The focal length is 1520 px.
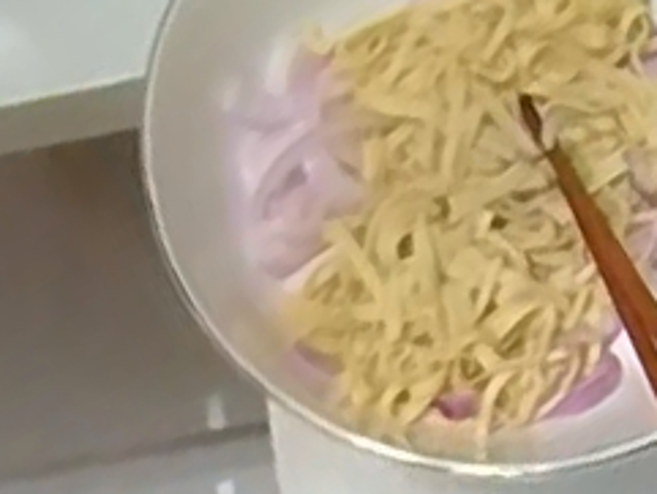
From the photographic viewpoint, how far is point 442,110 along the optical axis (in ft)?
1.518

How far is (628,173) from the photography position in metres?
0.474

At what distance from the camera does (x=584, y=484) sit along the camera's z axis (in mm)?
484

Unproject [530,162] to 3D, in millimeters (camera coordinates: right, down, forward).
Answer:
(62, -26, 468)

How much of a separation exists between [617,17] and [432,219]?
8.6 cm

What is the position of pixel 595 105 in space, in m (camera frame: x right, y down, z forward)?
(0.084, -0.045, 0.477)

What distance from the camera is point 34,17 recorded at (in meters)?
0.568

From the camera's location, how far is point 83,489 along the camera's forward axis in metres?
1.305

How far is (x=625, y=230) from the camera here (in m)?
0.474

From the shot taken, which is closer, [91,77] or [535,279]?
[535,279]

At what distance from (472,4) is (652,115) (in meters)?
0.070

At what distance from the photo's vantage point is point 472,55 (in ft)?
1.559

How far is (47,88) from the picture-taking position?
0.558 metres

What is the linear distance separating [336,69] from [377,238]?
0.062m

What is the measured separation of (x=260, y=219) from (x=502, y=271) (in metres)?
0.080

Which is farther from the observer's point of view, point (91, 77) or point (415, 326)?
point (91, 77)

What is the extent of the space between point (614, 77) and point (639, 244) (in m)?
0.053

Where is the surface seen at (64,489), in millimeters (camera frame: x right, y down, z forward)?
(-220, 204, 1305)

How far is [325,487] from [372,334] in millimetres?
56

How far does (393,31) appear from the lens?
0.492 metres
